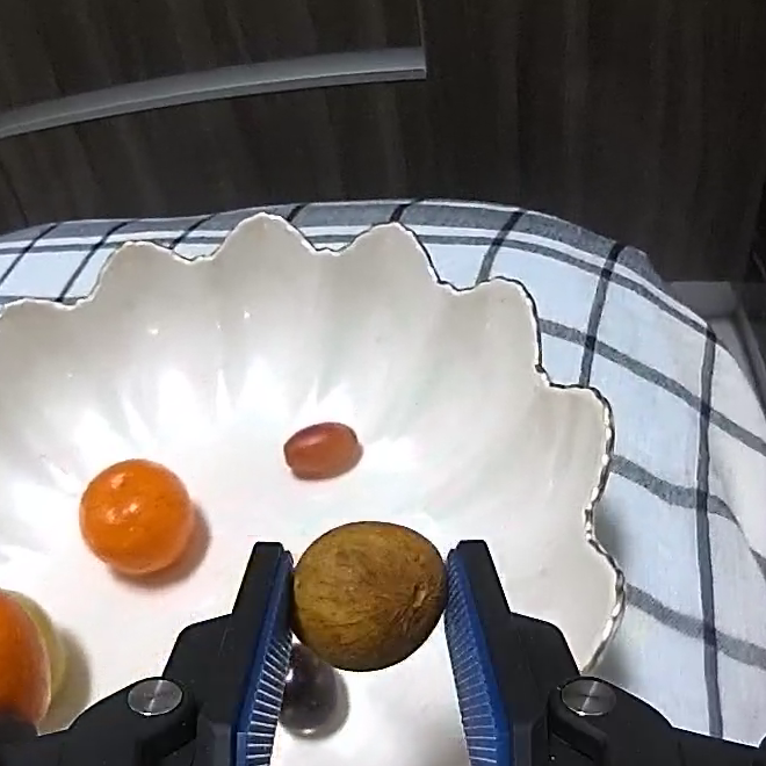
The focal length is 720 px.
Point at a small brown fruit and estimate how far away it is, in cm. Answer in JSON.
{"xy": [367, 583], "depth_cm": 11.1}
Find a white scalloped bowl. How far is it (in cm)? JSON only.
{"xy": [193, 368], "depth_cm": 31.8}
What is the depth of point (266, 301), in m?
0.312
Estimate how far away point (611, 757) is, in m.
0.067
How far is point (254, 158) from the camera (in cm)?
84.9
